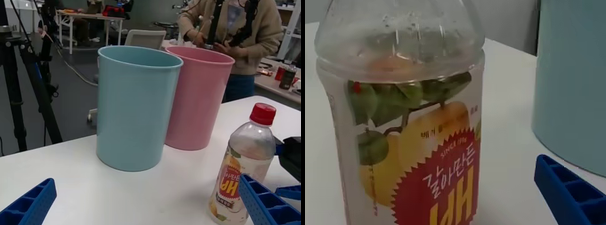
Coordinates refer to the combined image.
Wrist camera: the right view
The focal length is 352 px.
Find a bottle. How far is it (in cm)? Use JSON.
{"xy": [408, 139], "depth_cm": 12.2}
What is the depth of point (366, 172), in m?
0.133
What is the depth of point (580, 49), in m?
0.261
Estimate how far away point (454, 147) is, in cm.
13.4
